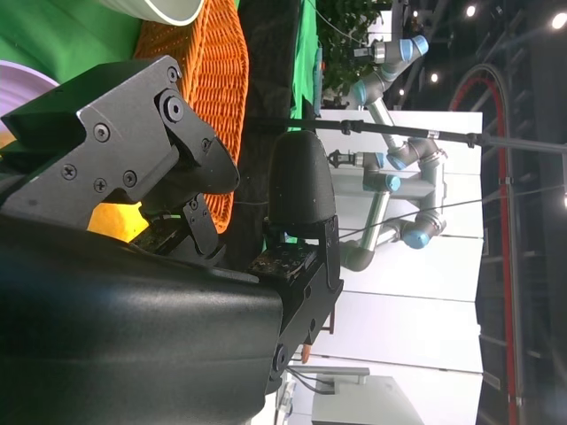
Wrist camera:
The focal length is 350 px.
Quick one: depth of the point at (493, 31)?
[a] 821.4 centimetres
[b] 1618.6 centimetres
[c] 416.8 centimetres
[c] 416.8 centimetres
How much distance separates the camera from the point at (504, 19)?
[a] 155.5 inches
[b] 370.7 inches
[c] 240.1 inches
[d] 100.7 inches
[a] 155.5 inches
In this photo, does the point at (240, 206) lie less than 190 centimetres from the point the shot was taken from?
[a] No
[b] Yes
[b] Yes
